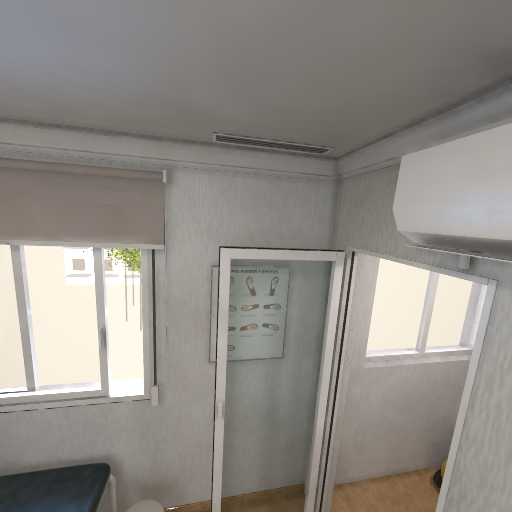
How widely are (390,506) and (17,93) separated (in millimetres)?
3082

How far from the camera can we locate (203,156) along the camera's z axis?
118.5cm

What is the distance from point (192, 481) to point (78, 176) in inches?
78.15

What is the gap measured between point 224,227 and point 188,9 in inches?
36.53

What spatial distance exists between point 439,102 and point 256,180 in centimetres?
81.1

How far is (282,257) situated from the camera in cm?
115.9

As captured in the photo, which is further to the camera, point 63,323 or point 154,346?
point 63,323

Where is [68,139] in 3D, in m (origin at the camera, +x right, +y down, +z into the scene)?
(-0.862, -0.536, 1.060)

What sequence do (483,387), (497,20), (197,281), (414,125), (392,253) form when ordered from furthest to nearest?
(197,281)
(392,253)
(414,125)
(483,387)
(497,20)

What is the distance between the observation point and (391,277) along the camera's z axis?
2343.3cm

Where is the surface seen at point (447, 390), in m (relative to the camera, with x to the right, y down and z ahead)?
(1.535, 1.078, 1.846)

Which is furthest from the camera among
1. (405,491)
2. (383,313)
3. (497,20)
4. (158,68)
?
(383,313)

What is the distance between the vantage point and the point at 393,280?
2220.4 cm

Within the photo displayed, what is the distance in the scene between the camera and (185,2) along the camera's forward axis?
1.292 ft

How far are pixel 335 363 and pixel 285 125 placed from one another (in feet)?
4.21

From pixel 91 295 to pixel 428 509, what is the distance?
653.92 inches

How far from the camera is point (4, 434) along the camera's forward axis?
1260 millimetres

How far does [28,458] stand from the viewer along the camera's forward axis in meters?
1.31

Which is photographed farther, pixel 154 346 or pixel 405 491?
pixel 405 491

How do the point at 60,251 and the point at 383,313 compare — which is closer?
the point at 383,313

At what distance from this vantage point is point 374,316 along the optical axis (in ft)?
43.48

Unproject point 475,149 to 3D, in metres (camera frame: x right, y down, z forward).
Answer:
(0.460, -0.223, 0.483)

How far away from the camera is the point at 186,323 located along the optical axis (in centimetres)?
134.5
